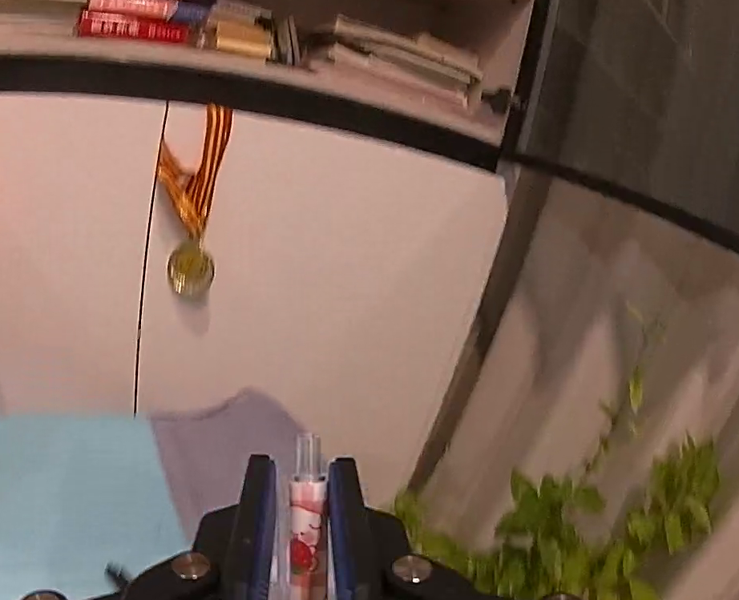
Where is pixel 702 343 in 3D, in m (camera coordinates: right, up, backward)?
(0.446, -0.044, -0.544)

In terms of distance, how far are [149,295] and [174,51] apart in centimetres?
30.6

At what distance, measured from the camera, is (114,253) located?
0.535 meters

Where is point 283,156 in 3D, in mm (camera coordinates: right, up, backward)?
(-103, 179, -586)

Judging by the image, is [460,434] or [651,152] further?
[460,434]

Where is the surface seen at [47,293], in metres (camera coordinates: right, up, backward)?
(-0.392, 0.016, -0.511)

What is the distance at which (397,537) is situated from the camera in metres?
0.091

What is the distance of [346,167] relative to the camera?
0.629m

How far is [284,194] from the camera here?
60.7cm

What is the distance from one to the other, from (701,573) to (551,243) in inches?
22.55

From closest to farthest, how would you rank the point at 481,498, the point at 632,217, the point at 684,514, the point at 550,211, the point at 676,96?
the point at 684,514, the point at 676,96, the point at 632,217, the point at 550,211, the point at 481,498

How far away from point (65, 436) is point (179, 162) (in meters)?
0.331

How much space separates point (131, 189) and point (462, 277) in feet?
1.689

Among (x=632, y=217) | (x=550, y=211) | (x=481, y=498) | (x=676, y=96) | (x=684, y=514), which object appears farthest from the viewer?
(x=481, y=498)

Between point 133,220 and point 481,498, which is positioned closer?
point 133,220

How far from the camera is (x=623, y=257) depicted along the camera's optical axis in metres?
0.655

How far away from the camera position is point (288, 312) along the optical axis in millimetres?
676

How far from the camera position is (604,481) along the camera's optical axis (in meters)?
0.638

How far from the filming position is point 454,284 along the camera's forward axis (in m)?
0.790

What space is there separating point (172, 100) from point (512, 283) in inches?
24.54

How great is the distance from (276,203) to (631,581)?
0.656 meters

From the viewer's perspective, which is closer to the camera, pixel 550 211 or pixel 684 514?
pixel 684 514

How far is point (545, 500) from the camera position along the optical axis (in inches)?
20.39
